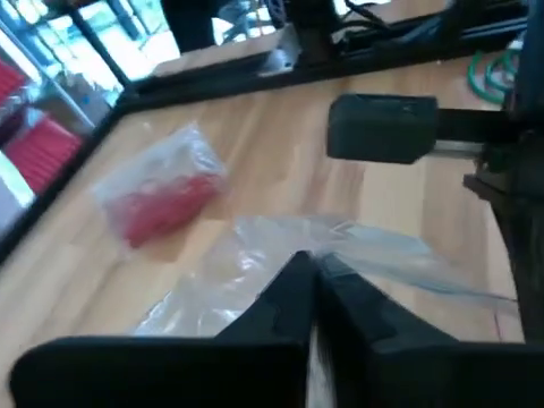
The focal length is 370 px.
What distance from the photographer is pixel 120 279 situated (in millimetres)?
372

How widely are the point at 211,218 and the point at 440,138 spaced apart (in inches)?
11.51

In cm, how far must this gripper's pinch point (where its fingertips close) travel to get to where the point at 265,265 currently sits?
21.1

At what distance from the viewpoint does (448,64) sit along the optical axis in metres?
0.41

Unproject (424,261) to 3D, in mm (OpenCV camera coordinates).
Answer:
(112, 42, 267)

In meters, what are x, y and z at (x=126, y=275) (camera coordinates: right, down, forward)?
(-0.148, 0.073, 0.373)

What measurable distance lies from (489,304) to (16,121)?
6.308ft

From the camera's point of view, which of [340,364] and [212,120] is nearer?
[340,364]

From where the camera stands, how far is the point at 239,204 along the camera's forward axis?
0.38m

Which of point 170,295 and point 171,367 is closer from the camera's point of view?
point 171,367

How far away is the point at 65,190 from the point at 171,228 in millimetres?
256

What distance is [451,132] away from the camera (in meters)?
0.12

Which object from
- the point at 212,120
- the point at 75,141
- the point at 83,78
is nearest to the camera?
the point at 212,120

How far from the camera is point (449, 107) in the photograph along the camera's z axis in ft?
1.21

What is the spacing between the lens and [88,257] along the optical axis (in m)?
0.42

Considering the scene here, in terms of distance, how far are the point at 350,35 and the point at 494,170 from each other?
15.61 inches

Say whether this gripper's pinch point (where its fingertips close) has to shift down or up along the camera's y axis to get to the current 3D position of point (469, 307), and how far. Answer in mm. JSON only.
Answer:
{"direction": "down", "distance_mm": 47}

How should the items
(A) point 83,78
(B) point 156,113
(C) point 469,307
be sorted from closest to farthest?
(C) point 469,307, (B) point 156,113, (A) point 83,78

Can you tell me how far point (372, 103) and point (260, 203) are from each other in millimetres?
254

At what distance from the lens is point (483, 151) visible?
127 millimetres

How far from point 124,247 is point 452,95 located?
38.8 centimetres

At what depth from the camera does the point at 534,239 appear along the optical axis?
12.5 centimetres

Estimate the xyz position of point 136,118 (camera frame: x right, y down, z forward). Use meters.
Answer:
(-0.230, -0.145, 0.625)

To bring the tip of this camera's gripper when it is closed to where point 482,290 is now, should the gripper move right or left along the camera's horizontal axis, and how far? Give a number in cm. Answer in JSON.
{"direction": "right", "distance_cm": 12.7}

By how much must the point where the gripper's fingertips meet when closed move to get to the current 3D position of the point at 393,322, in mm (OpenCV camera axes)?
(10, 1, -46)

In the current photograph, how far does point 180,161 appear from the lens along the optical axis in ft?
1.48

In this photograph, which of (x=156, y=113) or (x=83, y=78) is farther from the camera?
(x=83, y=78)
